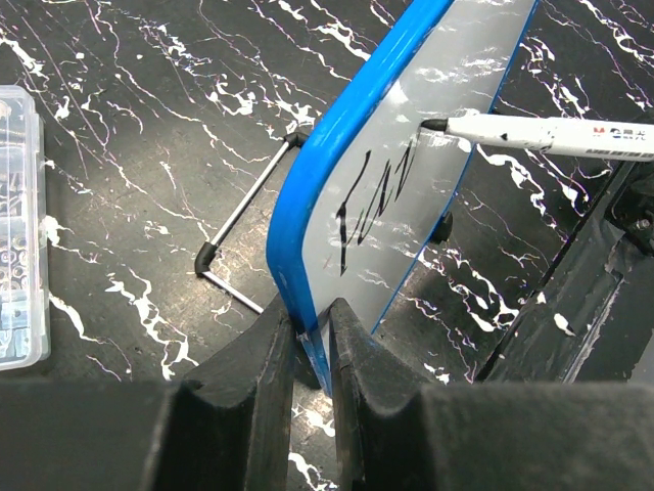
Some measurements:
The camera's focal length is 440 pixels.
How far from the camera would you say point column 130, row 238 is? Round it. Write numbers in words.
=> thirty-five centimetres
What is the distance between the camera and point column 575, row 79? Round it. Write numbers in words.
=> fifty-one centimetres
Tell me how far into the scene point column 417, row 87 sits, measured from the camera. Round it. Write numbers in words.
=> ten centimetres
How far off is point column 531, row 347 from whoever took this picture? Round it. Write numbers in words.
=> forty-one centimetres
Can you measure point column 575, row 79 to point column 198, row 199? Round it. Write numbers in words.
=> forty-four centimetres
Less than 20 centimetres from the camera: is that where point column 198, row 199 is? Return a boolean.
=> false
Guess how far point column 293, row 430 is from the lens. Round it. Write numbers in words.
=> thirty-four centimetres
